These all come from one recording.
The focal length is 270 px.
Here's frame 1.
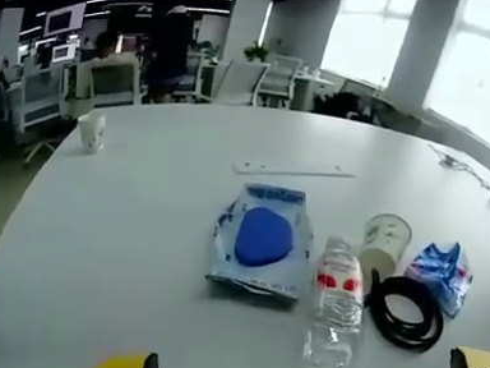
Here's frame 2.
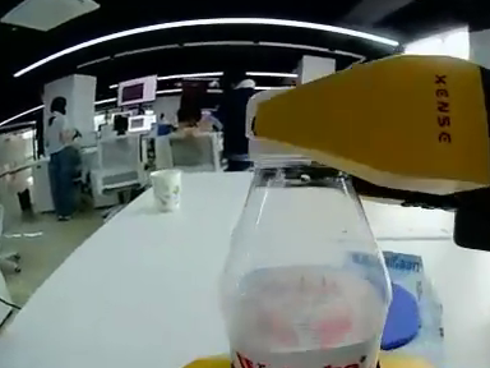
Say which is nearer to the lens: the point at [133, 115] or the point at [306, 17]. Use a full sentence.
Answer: For the point at [133, 115] versus the point at [306, 17], closer to the camera is the point at [133, 115].
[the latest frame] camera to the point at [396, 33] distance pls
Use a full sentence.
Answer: By my estimate, the point at [396, 33] is 356.9 centimeters from the camera.
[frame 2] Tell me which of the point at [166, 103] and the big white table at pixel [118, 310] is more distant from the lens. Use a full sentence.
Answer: Of the point at [166, 103] and the big white table at pixel [118, 310], the more distant from the viewpoint is the point at [166, 103].
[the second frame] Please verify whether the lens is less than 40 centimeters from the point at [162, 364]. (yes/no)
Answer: yes
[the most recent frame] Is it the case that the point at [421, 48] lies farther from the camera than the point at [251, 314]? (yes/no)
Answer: yes
